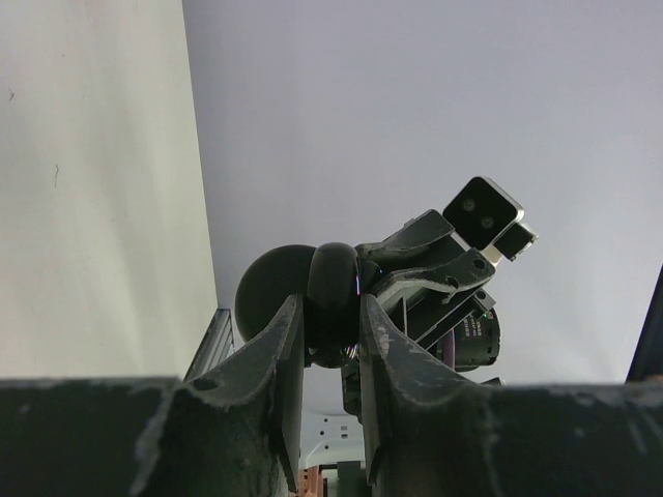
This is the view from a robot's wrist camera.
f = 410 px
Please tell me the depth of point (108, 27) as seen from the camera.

Around 14.2 inches.

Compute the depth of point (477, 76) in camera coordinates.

Around 26.1 inches.

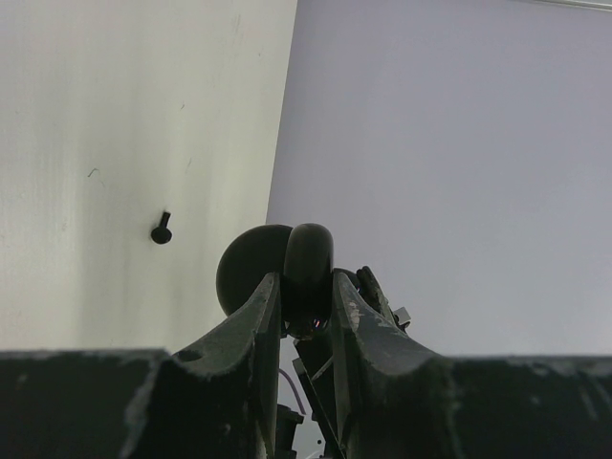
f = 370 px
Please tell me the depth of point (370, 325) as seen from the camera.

Around 3.6 inches.

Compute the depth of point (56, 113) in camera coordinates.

Around 7.8 inches.

